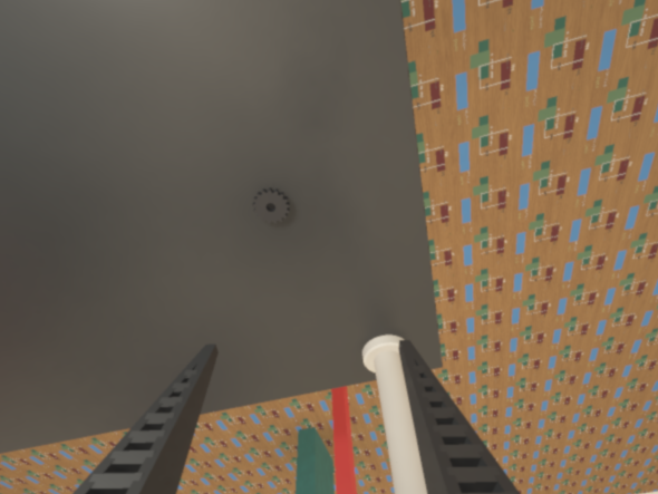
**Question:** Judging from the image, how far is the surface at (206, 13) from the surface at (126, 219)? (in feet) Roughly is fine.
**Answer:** Roughly 1 foot.

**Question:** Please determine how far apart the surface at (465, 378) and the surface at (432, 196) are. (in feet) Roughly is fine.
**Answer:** Roughly 5 feet.

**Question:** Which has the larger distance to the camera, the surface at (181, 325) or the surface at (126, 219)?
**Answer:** The surface at (181, 325).

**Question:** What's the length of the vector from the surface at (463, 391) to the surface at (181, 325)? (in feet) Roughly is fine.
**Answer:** Roughly 7 feet.

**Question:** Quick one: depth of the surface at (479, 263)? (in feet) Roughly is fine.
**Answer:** Roughly 5 feet.

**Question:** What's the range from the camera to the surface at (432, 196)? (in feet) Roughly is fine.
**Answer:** Roughly 5 feet.

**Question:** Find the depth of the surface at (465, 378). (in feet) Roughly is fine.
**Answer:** Roughly 7 feet.

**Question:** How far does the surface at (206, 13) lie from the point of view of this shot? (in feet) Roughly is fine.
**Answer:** Roughly 1 foot.

